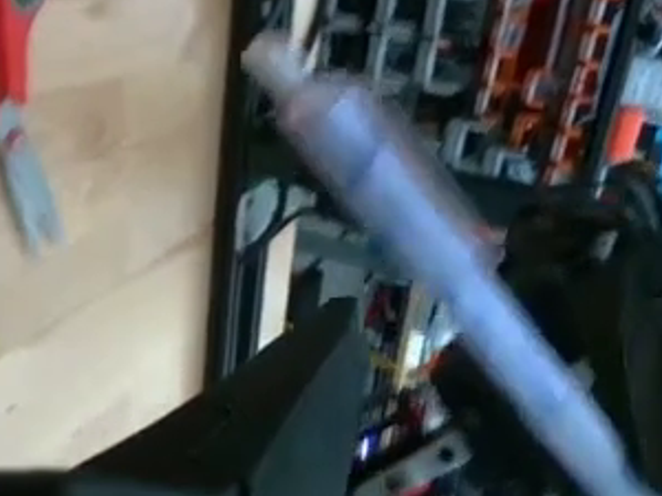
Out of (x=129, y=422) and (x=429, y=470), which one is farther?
(x=129, y=422)

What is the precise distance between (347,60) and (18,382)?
1.862 metres

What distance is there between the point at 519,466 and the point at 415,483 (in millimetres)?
36

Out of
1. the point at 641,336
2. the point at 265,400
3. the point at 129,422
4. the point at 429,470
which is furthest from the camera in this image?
the point at 129,422

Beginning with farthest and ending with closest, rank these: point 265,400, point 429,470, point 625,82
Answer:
point 625,82 → point 429,470 → point 265,400

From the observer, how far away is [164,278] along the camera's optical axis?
0.553 meters

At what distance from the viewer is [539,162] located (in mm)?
2085

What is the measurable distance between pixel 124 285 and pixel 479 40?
178.3cm

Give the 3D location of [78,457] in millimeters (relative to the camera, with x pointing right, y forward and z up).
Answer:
(-167, 511, -140)

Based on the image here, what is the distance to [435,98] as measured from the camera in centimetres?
215.7

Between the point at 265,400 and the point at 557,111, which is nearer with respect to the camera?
the point at 265,400

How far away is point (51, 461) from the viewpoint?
0.485 meters

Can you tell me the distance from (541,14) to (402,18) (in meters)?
0.415

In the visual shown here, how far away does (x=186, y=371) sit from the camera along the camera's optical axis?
0.637m

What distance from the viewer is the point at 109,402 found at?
53.0 cm

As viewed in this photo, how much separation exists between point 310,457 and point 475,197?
0.492 metres

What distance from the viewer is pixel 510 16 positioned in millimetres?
2007

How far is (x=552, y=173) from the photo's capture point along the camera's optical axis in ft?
6.800

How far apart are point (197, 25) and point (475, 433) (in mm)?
369

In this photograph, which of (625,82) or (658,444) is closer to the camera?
(658,444)

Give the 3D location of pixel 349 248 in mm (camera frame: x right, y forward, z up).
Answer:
(80, 2714, 3)

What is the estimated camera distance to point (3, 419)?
42.6 cm

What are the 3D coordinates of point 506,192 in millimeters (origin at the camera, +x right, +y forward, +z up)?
(136, 537, 43)
